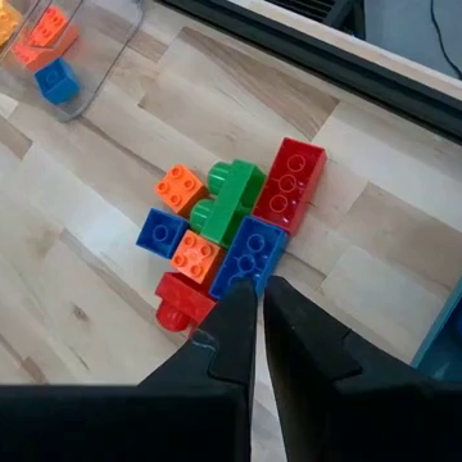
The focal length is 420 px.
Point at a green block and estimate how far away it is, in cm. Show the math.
Location: (238, 179)
Endpoints: (206, 238), (244, 162)
Span in pixels = √((244 − 206)² + (238 − 162)²) = 85 px
True span ≈ 6.2 cm
Distance from the camera = focal length × true span / span in pixels = 420 × 6.2 / 85 = 30.6 cm
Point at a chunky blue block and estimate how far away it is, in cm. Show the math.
Location: (58, 84)
Endpoints: (47, 65), (67, 100)
Span in pixels = √((67 − 47)² + (100 − 65)²) = 40 px
True span ≈ 3.9 cm
Distance from the camera = focal length × true span / span in pixels = 420 × 3.9 / 40 = 41.0 cm
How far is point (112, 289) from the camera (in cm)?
35.7
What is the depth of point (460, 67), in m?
1.12
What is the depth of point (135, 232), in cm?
36.1
